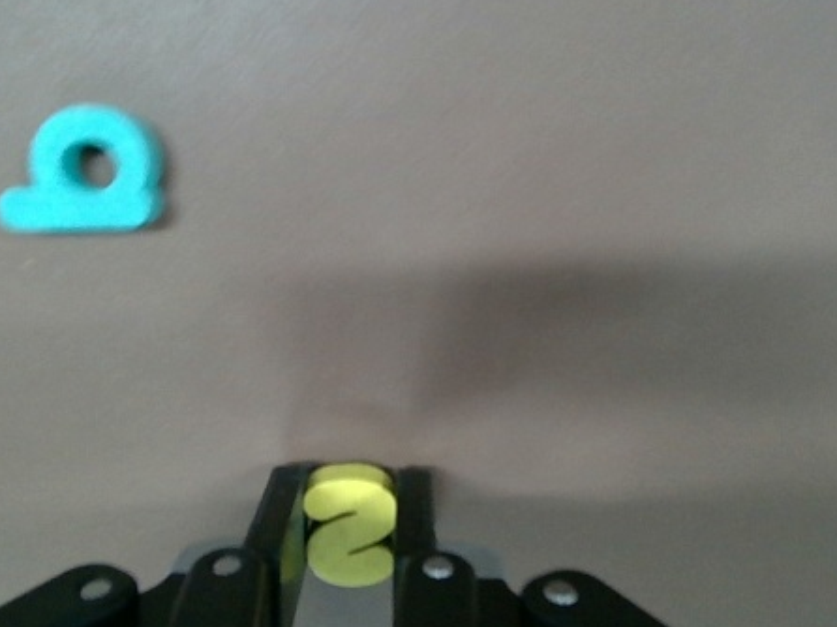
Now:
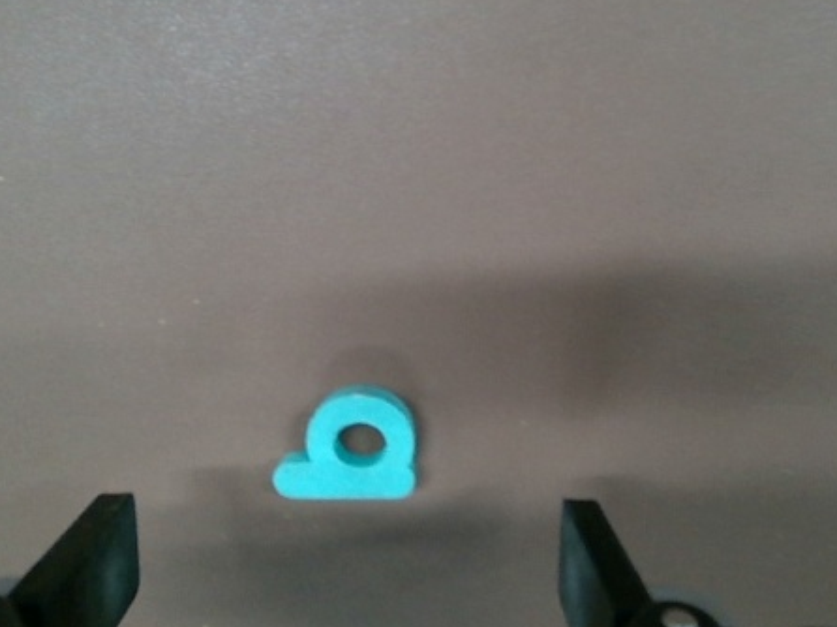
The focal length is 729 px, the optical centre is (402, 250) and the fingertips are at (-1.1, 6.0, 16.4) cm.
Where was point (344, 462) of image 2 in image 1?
[72, 186]
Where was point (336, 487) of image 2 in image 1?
[63, 215]
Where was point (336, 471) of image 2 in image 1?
[64, 196]
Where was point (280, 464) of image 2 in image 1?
[4, 192]
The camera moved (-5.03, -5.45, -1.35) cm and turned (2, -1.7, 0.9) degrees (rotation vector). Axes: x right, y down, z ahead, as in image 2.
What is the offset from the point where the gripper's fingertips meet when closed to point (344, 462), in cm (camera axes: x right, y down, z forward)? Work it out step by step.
In image 1: (72, 186)
Lens distortion: small
Corrected for the turn = (72, 186) rotated by (-2, 1.7, -0.9) degrees = (98, 217)
Shift in x = 98 - 344 = -246 px
Pixels from centre = 98 - 402 = -304 px
Depth = (focal length × move right - pixels from centre × move ahead) / shift = (729 × (-5.03) - (-304) × (-1.35)) / (-246) = (-3666.87 - 410.4) / (-246) = -4077.27 / (-246) = 16.6 cm
Right of the camera = (x - centre x) × depth / focal length = (344 - 402) × 16.6 / 729 = -1.3 cm
Down from the camera = (y - centre y) × depth / focal length = (462 - 250) × 16.6 / 729 = 4.8 cm
From the fingertips = (right, down, depth) - fingertips = (-1.3, 4.8, 16.6) - (-1.1, 6.0, 16.4) = (-0.2, -1.2, 0.2) cm
Between the fingers? maybe
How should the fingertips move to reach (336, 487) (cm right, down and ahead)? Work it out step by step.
In image 1: (63, 215)
Lens distortion: small
Corrected for the turn = (63, 215) rotated by (-2, 1.7, -0.9) degrees = (89, 246)
Shift in x = 89 - 336 = -247 px
Pixels from centre = 89 - 402 = -313 px
Depth = (focal length × move right - pixels from centre × move ahead) / shift = (729 × (-5.03) - (-313) × (-1.35)) / (-247) = (-3666.87 - 422.55) / (-247) = -4089.42 / (-247) = 16.6 cm
Right of the camera = (x - centre x) × depth / focal length = (336 - 402) × 16.6 / 729 = -1.5 cm
Down from the camera = (y - centre y) × depth / focal length = (487 - 250) × 16.6 / 729 = 5.4 cm
From the fingertips = (right, down, depth) - fingertips = (-1.5, 5.4, 16.6) - (-1.1, 6.0, 16.4) = (-0.4, -0.6, 0.2) cm
Between the fingers? yes
